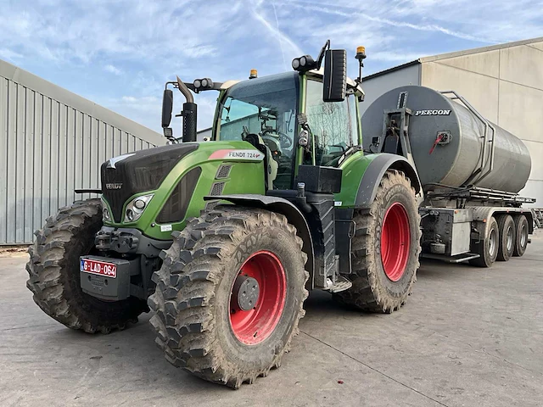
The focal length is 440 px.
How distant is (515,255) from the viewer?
419 inches

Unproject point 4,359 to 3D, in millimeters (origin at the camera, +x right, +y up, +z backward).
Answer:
(-2229, -1308, -3684)

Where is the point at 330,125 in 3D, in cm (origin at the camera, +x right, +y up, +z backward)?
(65, 86, -486)

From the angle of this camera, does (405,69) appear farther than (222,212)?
Yes

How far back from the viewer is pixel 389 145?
781cm

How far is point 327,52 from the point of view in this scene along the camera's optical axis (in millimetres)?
3709

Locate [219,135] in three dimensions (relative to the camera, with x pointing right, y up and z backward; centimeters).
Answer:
(-58, 76, -493)

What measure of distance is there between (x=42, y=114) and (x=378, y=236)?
891 cm

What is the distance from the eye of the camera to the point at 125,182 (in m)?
3.60

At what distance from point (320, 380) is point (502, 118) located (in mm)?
19190

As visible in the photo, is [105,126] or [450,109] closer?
[450,109]

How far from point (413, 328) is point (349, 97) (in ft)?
8.91

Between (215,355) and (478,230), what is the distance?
7.16 metres

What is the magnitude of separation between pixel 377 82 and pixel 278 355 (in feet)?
49.2

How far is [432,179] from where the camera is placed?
780 centimetres

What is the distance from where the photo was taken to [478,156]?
8.20 meters

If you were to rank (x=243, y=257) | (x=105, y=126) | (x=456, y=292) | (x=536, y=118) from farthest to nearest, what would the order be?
(x=536, y=118)
(x=105, y=126)
(x=456, y=292)
(x=243, y=257)

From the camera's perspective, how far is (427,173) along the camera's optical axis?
25.6 ft

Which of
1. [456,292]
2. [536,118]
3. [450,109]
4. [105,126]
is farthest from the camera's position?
[536,118]

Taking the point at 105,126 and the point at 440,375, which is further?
the point at 105,126

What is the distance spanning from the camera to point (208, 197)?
360 cm

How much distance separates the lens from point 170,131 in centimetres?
500

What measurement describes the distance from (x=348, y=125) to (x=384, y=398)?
311cm
